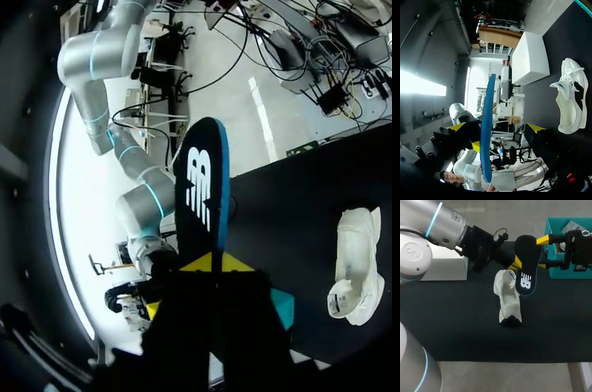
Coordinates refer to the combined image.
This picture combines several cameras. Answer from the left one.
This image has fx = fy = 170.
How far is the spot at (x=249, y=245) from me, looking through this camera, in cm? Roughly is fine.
Looks like 59 centimeters.
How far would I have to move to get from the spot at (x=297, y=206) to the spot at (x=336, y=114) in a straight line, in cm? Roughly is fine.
81 centimeters
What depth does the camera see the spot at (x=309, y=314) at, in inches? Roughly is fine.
Roughly 13 inches from the viewpoint.
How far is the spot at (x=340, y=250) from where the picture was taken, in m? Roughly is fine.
The camera is 0.22 meters from the spot at (x=340, y=250).
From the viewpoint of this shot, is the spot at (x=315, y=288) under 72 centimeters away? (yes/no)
yes
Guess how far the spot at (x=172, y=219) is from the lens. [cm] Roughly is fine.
Looks like 330 centimeters.
